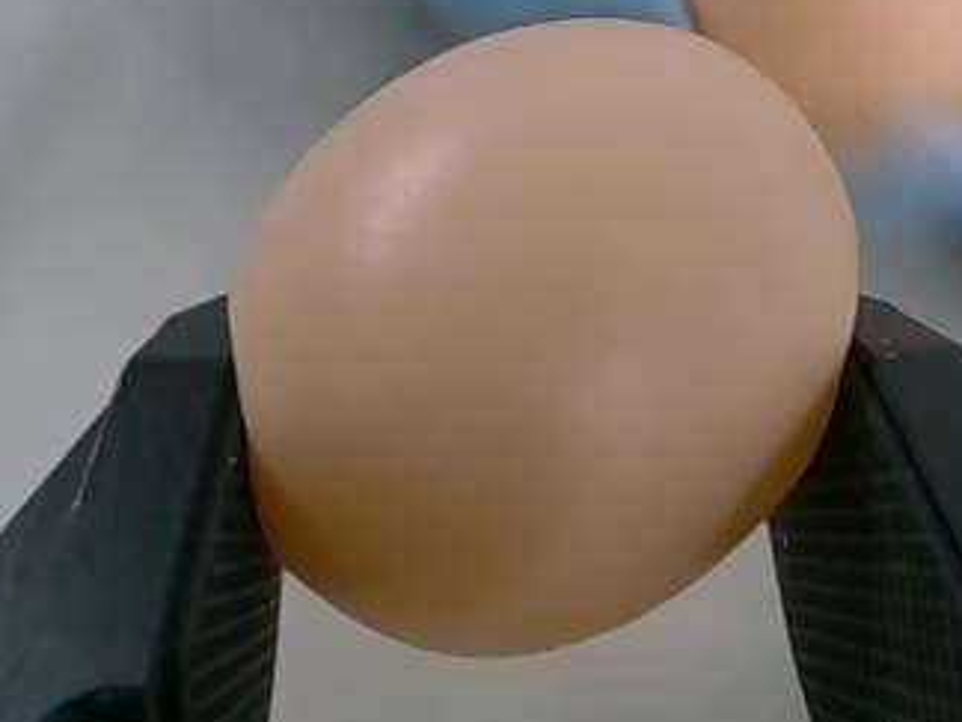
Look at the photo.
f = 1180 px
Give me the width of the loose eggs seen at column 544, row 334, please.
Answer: 4.0 centimetres.
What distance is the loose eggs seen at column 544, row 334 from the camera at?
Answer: 6.9 centimetres.
